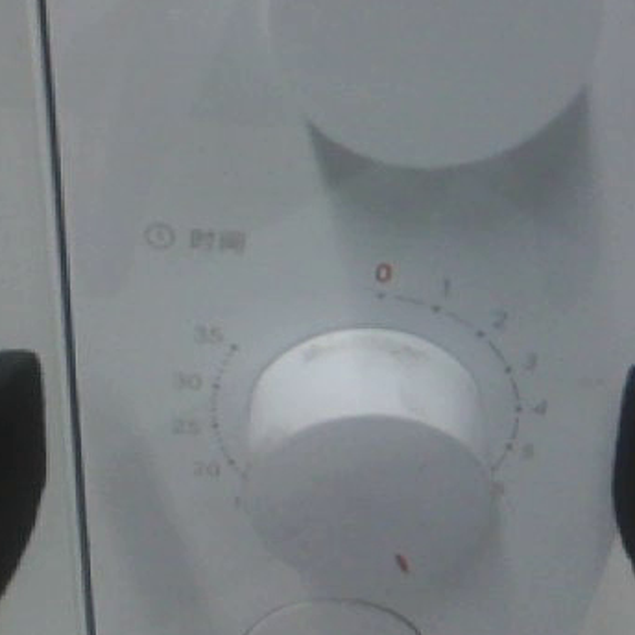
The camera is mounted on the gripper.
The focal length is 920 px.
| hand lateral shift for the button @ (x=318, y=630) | left: 0.4 cm |
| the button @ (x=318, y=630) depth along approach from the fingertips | 2.8 cm |
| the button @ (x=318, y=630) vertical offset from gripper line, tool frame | down: 6.4 cm |
